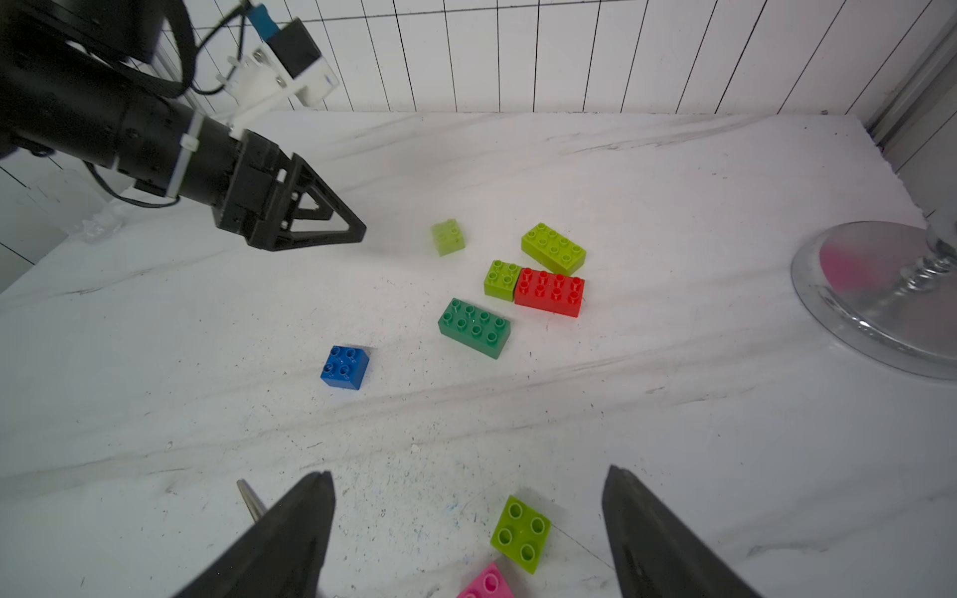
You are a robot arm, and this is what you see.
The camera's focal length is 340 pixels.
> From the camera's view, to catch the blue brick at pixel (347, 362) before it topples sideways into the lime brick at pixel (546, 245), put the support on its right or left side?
Right
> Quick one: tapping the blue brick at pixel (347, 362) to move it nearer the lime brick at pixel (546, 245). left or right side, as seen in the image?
Left
